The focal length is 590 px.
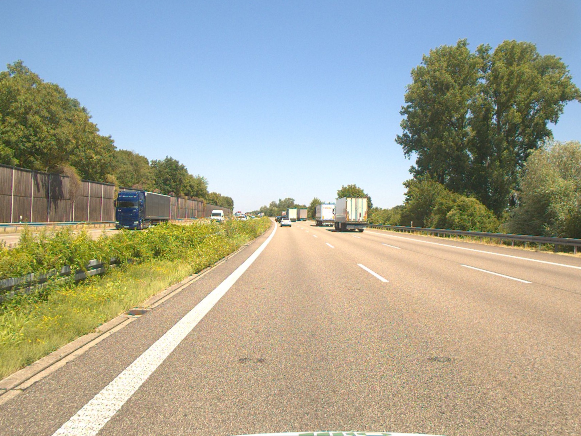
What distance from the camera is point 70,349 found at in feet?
23.4

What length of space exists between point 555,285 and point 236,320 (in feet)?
29.3

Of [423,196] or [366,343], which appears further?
[423,196]

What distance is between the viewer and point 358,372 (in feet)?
19.8

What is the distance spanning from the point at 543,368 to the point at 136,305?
22.7 feet

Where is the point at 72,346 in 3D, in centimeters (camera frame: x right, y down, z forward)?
(-267, 150, 731)

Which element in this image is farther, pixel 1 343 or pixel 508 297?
pixel 508 297

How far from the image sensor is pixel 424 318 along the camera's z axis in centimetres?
935

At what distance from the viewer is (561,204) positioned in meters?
35.6

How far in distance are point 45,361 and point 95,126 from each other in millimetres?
76751

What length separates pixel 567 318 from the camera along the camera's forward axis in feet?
30.4

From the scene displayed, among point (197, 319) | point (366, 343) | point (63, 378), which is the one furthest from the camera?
point (197, 319)

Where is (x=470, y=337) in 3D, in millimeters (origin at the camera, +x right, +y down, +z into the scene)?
(2411, 1524, 7771)

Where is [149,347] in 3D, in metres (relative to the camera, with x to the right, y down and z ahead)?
(-1.69, 1.48, 7.13)

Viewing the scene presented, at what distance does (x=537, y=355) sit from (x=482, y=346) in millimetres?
717

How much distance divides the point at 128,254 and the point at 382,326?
7.27 meters

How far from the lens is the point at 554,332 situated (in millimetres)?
8152

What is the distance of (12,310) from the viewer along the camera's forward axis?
8032 millimetres

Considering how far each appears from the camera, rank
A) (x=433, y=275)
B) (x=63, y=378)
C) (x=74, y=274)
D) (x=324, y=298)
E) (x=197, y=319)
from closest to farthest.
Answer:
1. (x=63, y=378)
2. (x=197, y=319)
3. (x=74, y=274)
4. (x=324, y=298)
5. (x=433, y=275)

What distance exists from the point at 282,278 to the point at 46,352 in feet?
30.6

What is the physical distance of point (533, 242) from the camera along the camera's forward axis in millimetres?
38021

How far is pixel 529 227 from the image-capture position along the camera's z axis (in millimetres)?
38854

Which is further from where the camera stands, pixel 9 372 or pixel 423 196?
pixel 423 196
